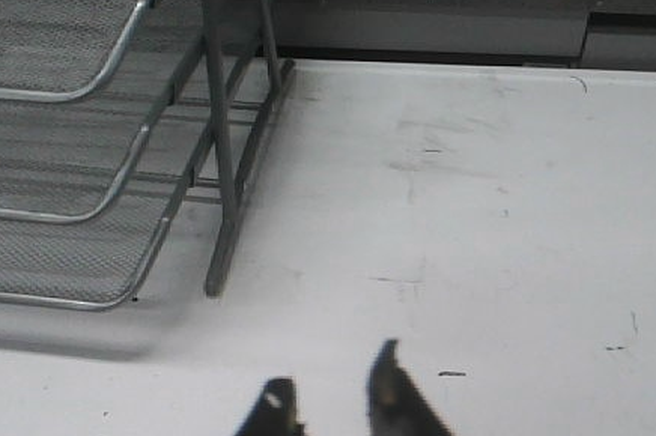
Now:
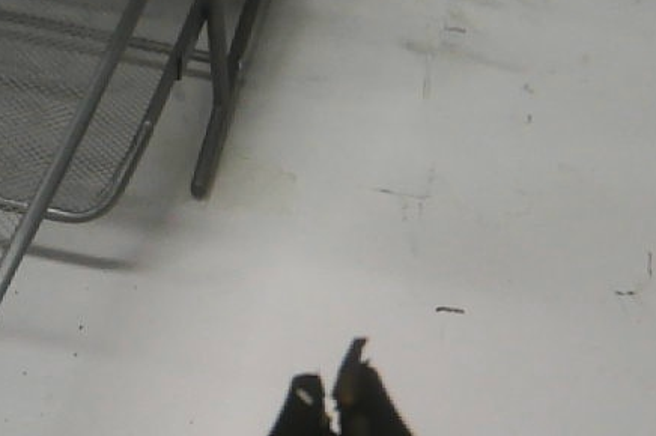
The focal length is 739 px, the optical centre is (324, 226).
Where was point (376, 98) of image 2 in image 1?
[368, 207]
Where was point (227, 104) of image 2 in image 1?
[235, 218]
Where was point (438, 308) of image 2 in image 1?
[441, 373]
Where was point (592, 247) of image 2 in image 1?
[578, 311]
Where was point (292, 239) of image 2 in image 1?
[300, 325]
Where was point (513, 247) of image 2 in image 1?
[505, 317]
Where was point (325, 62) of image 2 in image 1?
[320, 183]
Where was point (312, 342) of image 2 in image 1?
[323, 410]
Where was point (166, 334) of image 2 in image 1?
[185, 413]
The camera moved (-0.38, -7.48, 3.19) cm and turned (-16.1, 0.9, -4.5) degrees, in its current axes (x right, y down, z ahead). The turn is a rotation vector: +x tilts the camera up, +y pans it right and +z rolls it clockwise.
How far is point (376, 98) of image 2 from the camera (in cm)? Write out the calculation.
Same point in image 1: (368, 207)
Lens distortion: small
With the camera's turn undone = (368, 207) rotated by (16.1, -0.9, 4.5) degrees = (368, -4)
Parallax in y = -4 - 98 = -102 px
Pixels from centre = -4 - 226 = -230 px
Depth = (focal length · move down - pixels from centre · move ahead) / parallax = (739 · (-7.48) - (-230) · 3.19) / (-102) = (-5527.72 - (-733.7)) / (-102) = -4794.02 / (-102) = 47.0 cm
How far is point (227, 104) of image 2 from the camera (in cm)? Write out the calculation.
Same point in image 1: (235, 218)
Lens distortion: small
With the camera's turn undone = (235, 218) rotated by (16.1, -0.9, 4.5) degrees = (228, -4)
Parallax in y = -4 - 104 = -108 px
Pixels from centre = -4 - 226 = -230 px
Depth = (focal length · move down - pixels from centre · move ahead) / parallax = (739 · (-7.48) - (-230) · 3.19) / (-108) = (-5527.72 - (-733.7)) / (-108) = -4794.02 / (-108) = 44.4 cm
